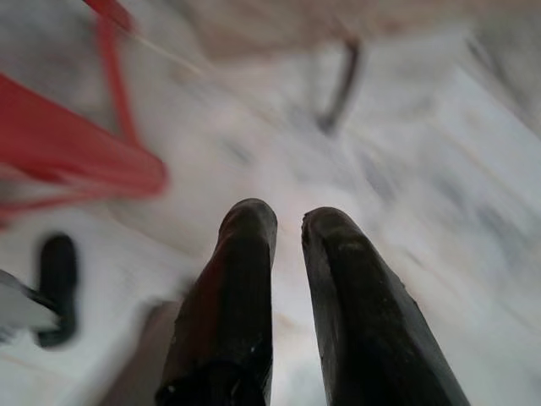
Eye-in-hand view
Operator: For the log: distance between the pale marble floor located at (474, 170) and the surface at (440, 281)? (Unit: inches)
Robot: 9.2 in
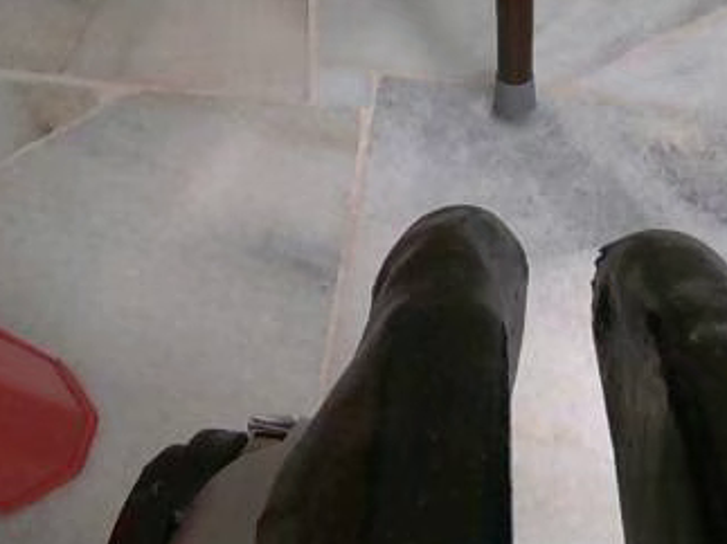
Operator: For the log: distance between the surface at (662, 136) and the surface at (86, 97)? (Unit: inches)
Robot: 14.8 in
